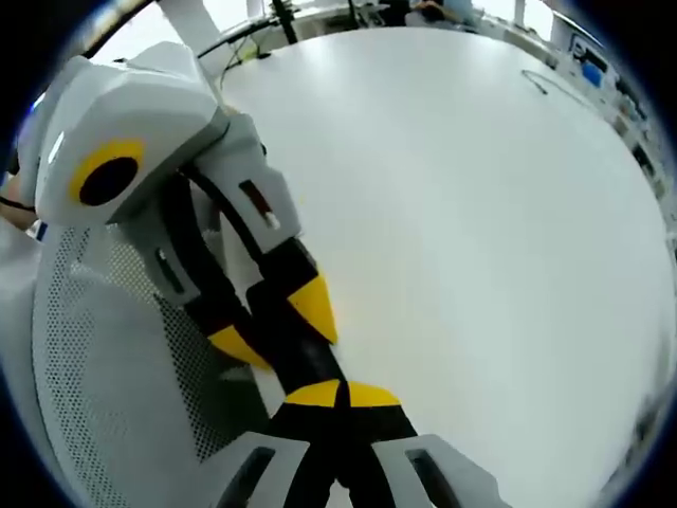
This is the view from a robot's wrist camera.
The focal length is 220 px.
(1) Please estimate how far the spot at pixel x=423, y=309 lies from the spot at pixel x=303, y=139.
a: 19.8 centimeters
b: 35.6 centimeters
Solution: a
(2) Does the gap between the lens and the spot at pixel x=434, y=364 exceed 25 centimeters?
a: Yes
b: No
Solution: b
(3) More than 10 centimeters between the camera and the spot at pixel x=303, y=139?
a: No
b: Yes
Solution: b
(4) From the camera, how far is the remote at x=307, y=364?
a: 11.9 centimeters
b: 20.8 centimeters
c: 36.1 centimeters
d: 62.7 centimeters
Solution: a
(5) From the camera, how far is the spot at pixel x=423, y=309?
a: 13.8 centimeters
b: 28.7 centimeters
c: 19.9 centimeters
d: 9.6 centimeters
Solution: a
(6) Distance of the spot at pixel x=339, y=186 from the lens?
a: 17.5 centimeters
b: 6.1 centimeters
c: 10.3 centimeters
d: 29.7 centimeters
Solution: a
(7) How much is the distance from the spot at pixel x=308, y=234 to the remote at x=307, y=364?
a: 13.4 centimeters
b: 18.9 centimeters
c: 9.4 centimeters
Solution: c
